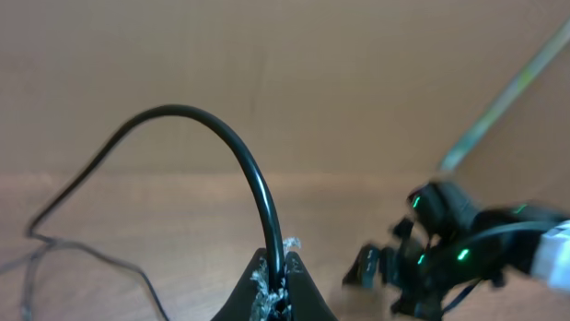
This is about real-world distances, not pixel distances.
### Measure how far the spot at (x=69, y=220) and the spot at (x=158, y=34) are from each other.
36.6 cm

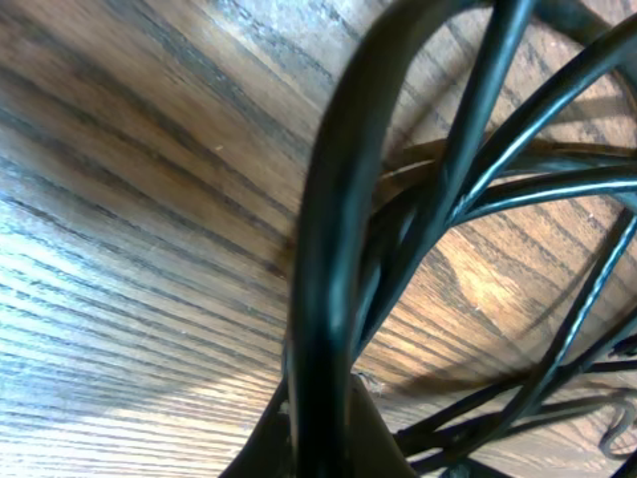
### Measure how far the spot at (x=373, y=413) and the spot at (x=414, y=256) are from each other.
3.0 cm

